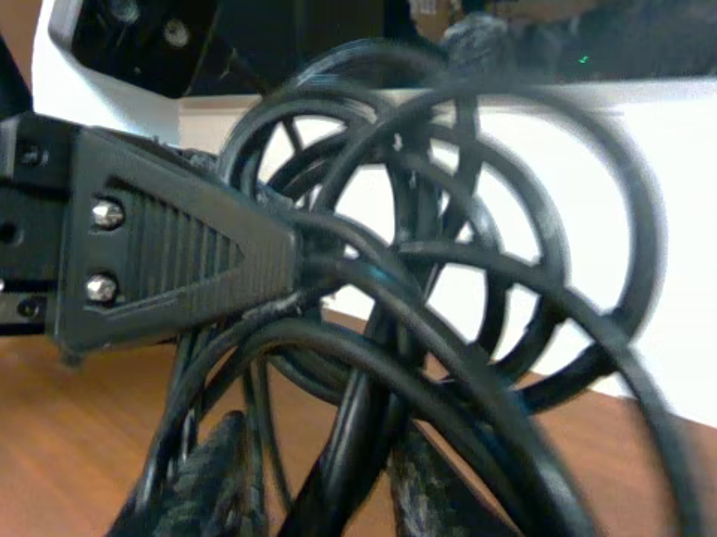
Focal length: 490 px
**Question:** Find the depth of pixel (689, 273).
**Answer:** 565 millimetres, roughly.

**Question:** Could you tell me how far apart pixel (129, 400) and pixel (689, 273) really are?
**Answer:** Just about 754 millimetres.

**Question:** Estimate how far from the lens pixel (296, 409) is.
**Answer:** I'd say 674 millimetres.

**Question:** Which is nearest the camera out of pixel (687, 54) and pixel (129, 400)?
**Answer:** Pixel (687, 54) is nearer the lens.

**Question:** Say whether pixel (450, 424) sits closer to the lens than pixel (569, 199) does. (yes/no)
**Answer:** yes

**Question:** What distance is pixel (523, 231) from the camera at?
**Answer:** It's about 658 millimetres away.

